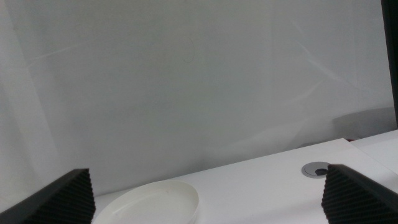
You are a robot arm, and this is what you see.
In this image, the small round grommet seen at column 317, row 169 sits on the gripper's right.
The remaining forward travel before the fingers are even with the small round grommet seen at column 317, row 169 is 13.5 in.
